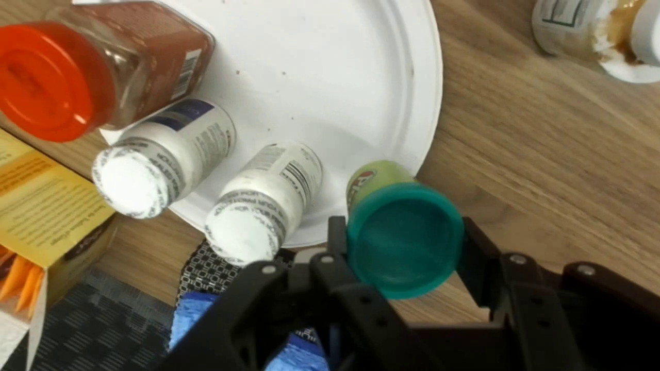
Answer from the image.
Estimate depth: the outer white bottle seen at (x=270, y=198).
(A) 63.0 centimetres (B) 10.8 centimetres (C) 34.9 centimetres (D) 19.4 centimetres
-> (D)
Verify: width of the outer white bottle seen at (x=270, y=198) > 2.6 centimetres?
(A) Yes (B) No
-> (A)
